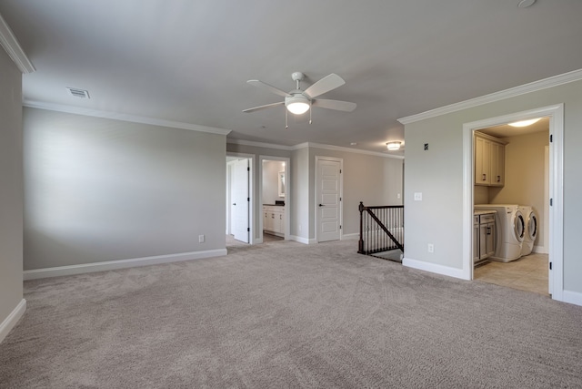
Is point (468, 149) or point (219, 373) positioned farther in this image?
point (468, 149)

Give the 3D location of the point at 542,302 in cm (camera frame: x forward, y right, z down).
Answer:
(286, 269, 116)

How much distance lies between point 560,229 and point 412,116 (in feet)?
7.73

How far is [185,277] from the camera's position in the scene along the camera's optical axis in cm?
382

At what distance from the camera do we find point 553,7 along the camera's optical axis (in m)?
1.85

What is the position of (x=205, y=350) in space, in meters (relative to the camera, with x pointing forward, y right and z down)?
(2.01, -0.65, 1.17)

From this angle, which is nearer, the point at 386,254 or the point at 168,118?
the point at 168,118

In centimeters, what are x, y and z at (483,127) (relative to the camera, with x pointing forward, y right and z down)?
(358, 258, -90)

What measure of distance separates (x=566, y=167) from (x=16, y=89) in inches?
222

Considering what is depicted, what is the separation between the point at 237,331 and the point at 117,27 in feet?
8.67

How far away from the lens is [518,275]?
3859mm

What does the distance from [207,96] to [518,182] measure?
6.17 m

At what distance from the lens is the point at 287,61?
2598 millimetres

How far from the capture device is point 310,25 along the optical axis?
2.06 meters

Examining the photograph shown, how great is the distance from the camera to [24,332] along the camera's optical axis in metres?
2.27

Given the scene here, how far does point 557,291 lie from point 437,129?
244 centimetres

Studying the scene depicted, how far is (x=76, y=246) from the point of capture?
4.00m

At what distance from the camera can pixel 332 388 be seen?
1.60 meters

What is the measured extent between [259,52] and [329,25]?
2.28 feet

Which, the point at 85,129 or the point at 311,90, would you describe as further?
the point at 85,129

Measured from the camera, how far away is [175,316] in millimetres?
2578

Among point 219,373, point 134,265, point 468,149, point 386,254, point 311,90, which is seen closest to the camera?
point 219,373

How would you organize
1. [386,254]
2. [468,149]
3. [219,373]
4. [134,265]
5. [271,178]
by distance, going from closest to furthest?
1. [219,373]
2. [468,149]
3. [134,265]
4. [386,254]
5. [271,178]
